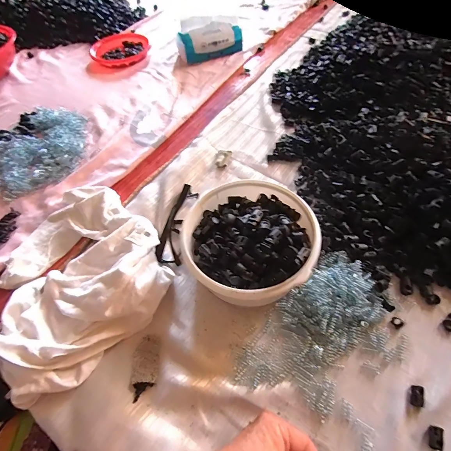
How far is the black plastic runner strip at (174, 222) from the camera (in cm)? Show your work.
Opposite edges: (186, 184), (166, 263)
True size ≈ 12.4 cm
Size in the image = √((186 - 166)² + (263 - 184)²) = 81 px
Focal length ≈ 280 px
Depth = focal length · true size / size in the image = 280 · 12.4 / 81 = 42.9 cm
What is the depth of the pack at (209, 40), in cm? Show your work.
Opposite edges: (176, 40), (242, 40)
True size ≈ 17.0 cm
Size in the image = 242 - 176 = 66 px
Depth = focal length · true size / size in the image = 280 · 17.0 / 66 = 72.1 cm
